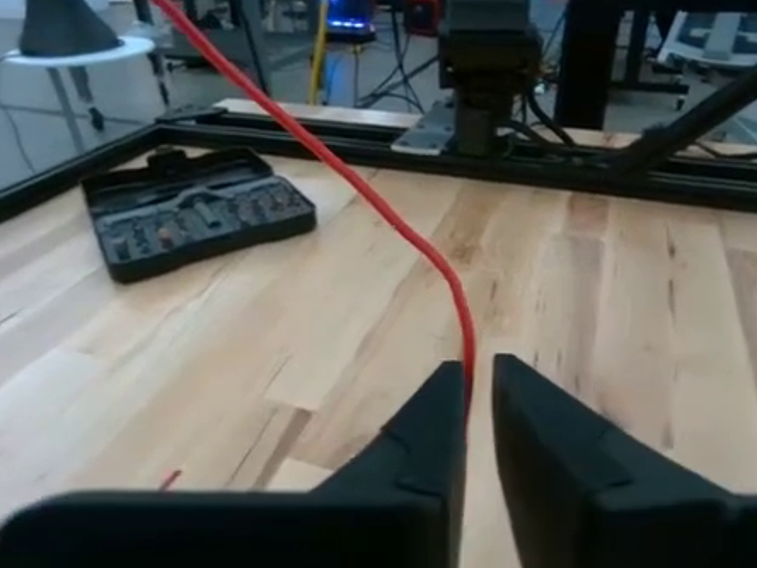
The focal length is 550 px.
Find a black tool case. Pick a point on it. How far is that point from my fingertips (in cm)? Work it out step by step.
Where the fingertips would meet: pixel (478, 388), depth: about 11.0 cm
Black tool case: pixel (193, 210), depth: about 44.6 cm
Forward = object depth - fingertip depth = 44.6 - 11.0 = 33.6 cm
Right of the fingertips: about -19.9 cm
Down from the fingertips: about -8.5 cm
Distance = sqrt(forward^2 + right^2 + down^2) = sqrt(33.6^2 + (-19.9)^2 + (-8.5)^2) = 40.0 cm
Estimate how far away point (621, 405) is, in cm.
29.1
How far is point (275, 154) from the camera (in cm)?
58.8
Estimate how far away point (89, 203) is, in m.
0.483
